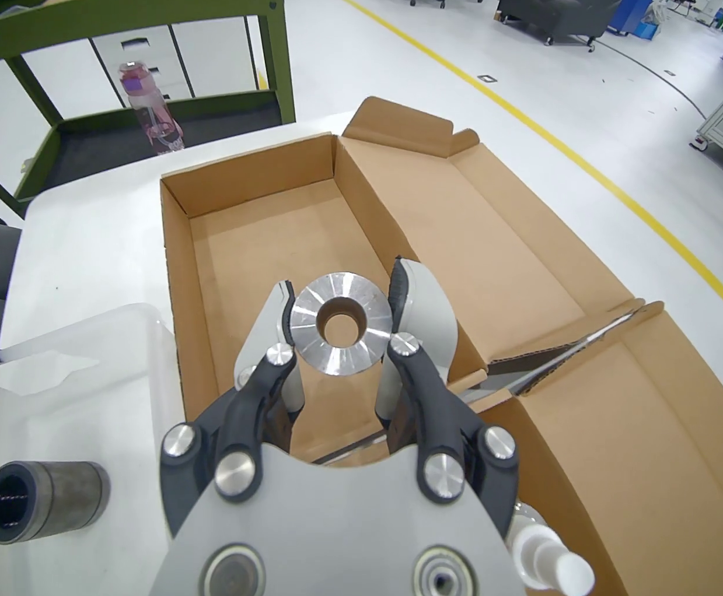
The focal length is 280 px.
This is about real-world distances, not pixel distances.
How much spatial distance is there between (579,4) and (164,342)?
4.027 m

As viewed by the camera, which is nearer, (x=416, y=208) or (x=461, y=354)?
(x=461, y=354)

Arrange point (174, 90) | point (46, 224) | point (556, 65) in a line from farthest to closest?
point (556, 65)
point (174, 90)
point (46, 224)

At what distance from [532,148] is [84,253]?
6.337 ft

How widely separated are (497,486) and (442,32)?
347.2 cm

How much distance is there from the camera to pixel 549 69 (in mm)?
2126

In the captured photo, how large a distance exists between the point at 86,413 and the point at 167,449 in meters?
0.287

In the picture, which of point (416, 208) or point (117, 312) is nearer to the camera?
point (117, 312)

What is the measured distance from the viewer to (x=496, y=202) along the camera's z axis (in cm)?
39.9

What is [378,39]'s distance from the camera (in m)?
2.139

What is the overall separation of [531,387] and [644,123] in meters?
2.892

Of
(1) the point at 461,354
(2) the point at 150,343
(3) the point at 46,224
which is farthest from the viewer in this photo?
(3) the point at 46,224

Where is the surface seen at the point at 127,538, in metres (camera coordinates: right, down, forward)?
(-0.188, 0.195, 0.207)

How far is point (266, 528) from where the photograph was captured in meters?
0.052

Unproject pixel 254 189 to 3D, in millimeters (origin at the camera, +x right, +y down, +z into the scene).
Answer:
(-143, -142, 351)

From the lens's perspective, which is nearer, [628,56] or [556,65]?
[556,65]

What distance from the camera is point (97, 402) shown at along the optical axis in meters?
0.250

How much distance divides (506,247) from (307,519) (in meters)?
0.356

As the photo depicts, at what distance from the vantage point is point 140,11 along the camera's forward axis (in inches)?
13.69

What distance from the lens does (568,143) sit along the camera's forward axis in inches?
61.56

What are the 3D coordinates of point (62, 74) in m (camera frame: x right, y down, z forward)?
(-2.351, -1.746, 1.763)

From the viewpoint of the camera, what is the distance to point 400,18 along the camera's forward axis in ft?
8.099

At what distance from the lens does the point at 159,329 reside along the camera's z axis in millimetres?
187
